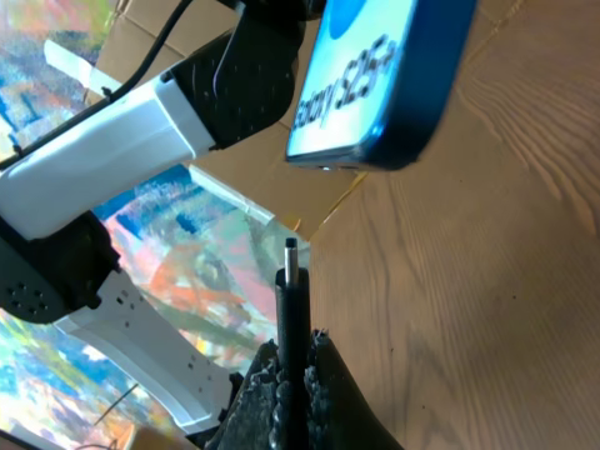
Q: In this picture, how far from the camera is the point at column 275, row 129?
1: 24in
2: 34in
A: 2
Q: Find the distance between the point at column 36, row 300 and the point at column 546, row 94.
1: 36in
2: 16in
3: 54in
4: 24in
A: 4
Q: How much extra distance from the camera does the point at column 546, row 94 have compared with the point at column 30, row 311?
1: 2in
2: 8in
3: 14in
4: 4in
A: 2
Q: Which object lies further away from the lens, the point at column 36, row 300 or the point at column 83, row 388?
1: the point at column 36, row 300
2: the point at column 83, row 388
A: 2
